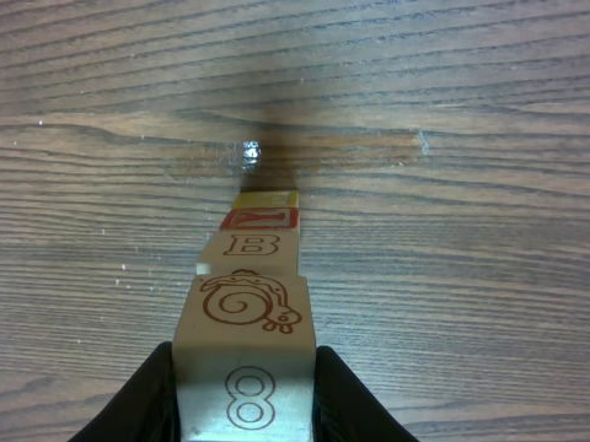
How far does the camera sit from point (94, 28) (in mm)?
182

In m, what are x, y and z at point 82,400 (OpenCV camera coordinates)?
(-0.139, 0.118, 0.249)

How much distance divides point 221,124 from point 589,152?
6.78 inches

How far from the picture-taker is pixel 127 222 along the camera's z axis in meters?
0.211

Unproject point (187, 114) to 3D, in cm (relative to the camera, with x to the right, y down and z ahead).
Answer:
(-5.3, -5.3, 19.3)

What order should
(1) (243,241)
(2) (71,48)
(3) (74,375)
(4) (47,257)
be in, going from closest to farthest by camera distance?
(1) (243,241) < (2) (71,48) < (4) (47,257) < (3) (74,375)

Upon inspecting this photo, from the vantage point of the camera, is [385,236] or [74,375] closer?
[385,236]

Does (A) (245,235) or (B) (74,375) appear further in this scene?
(B) (74,375)

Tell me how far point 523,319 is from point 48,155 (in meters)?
0.267

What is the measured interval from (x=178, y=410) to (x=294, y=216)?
0.090 metres

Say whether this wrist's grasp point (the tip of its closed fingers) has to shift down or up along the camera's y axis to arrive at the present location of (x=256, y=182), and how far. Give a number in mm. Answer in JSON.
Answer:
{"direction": "up", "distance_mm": 54}

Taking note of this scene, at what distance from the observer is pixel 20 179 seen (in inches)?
8.07

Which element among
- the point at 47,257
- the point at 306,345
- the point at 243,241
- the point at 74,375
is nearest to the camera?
the point at 306,345

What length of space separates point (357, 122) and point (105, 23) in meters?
0.129

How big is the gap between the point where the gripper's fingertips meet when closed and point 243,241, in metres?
0.049

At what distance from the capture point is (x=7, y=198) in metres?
0.208

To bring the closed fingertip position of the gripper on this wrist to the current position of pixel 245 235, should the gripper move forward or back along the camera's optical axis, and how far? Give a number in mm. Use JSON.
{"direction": "forward", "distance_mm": 45}

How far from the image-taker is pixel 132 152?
200 millimetres

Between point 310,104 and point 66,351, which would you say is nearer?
point 310,104

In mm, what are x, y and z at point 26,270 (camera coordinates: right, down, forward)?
(-159, 30, 222)

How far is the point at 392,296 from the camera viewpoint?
0.220 meters

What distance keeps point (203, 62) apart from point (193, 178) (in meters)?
0.057

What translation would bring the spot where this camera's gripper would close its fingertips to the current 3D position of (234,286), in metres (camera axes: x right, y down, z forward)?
(-0.006, -0.018, 0.005)

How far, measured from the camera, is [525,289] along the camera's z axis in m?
0.217

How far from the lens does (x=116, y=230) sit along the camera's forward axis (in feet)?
0.697

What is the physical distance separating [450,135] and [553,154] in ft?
0.158

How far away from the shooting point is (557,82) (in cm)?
18.7
